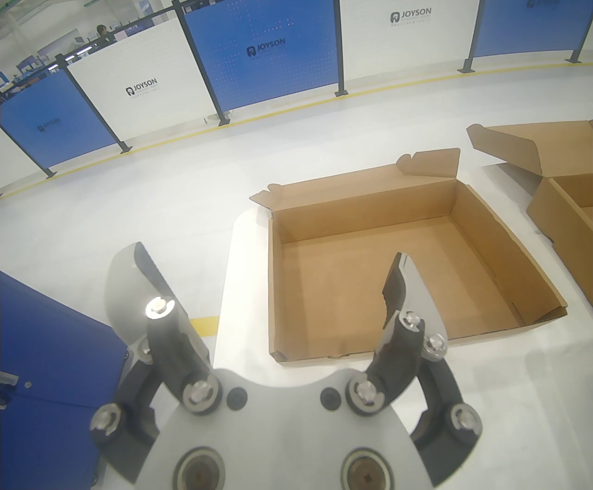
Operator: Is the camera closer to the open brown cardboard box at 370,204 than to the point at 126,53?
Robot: yes
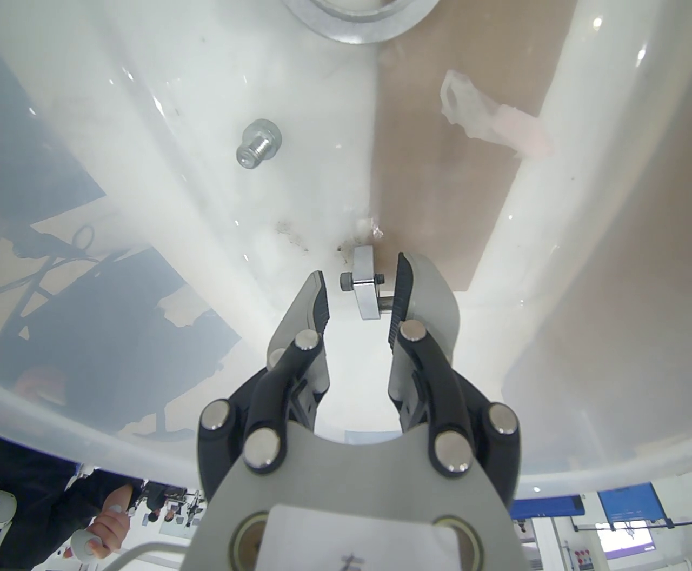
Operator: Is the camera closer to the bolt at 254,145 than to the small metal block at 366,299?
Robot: yes
